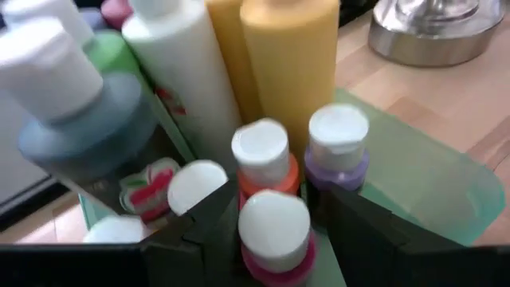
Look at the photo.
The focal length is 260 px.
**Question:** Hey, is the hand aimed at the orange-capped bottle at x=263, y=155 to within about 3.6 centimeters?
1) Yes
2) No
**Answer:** 1

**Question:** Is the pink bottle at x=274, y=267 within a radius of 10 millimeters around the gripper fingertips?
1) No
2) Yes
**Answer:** 1

